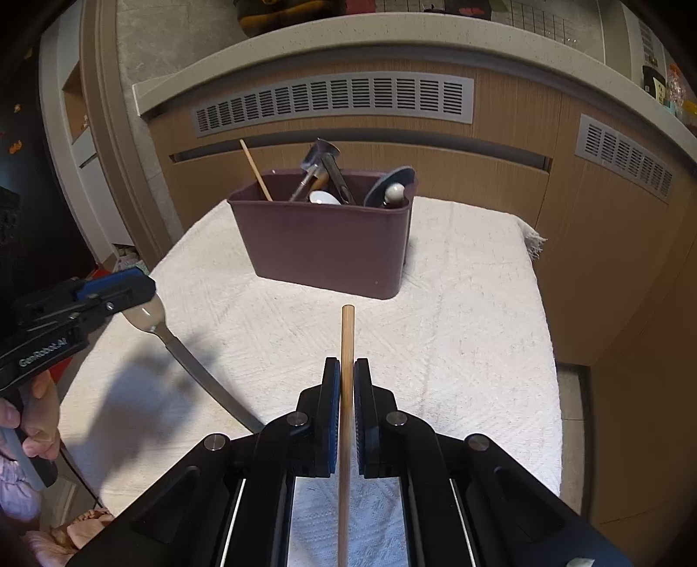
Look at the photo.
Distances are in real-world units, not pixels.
d(the point at 338,256, the point at 142,380)	25.2 centimetres
lens-to-point at 388,237 distance	22.4 centimetres
distance from the point at 442,388 to the point at 549,416	10.7 centimetres
the point at 315,486 camera range	15.5 centimetres
range to the point at 442,388	20.2 centimetres
more distant of the point at 549,416 / the point at 142,380	the point at 142,380
